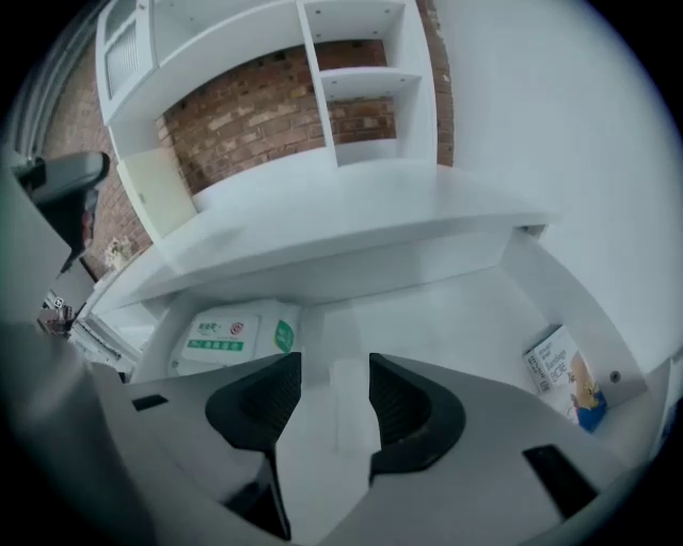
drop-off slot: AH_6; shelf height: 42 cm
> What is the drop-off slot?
AH_6
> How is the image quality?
Fisheye view, slightly soft, with dark corners
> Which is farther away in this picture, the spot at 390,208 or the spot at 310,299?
the spot at 310,299
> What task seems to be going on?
A gripper seems to be putting something into or taking something out of an open white drawer.
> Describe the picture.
A wide-angle view past a gripper shows an open white drawer holding a white and green pack and a small box, below a white desk with shelves against a brick-patterned wall.
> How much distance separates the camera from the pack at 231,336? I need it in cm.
~15.8 centimeters
